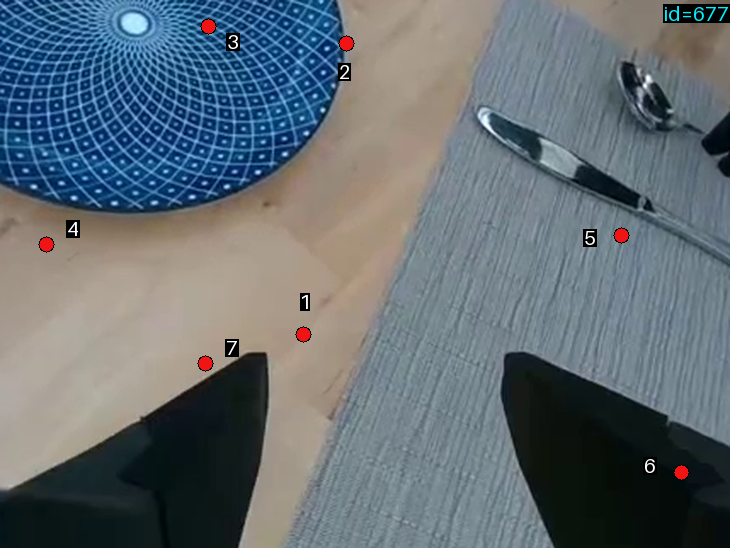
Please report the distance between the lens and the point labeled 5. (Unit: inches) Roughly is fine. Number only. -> 14
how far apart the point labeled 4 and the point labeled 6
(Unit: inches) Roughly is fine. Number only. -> 10
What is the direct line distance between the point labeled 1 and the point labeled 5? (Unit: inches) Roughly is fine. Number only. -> 8
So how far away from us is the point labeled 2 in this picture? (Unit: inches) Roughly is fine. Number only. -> 13
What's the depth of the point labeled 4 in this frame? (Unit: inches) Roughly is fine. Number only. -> 10
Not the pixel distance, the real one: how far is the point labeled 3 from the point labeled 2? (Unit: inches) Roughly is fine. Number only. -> 3
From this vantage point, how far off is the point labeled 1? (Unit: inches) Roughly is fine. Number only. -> 11
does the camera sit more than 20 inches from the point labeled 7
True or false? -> false
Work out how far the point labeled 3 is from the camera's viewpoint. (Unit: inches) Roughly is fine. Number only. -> 12
